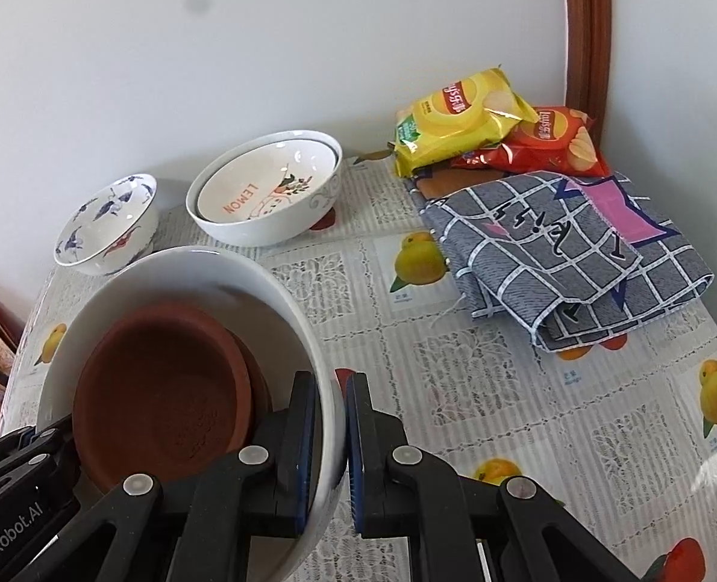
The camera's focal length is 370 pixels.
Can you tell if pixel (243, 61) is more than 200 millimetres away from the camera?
yes

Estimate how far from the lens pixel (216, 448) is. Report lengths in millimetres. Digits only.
110

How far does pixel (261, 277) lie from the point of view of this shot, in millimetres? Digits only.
110

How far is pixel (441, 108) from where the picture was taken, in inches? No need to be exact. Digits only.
16

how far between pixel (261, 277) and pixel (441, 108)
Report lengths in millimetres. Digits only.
390

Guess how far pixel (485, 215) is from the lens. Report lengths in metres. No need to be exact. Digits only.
0.34

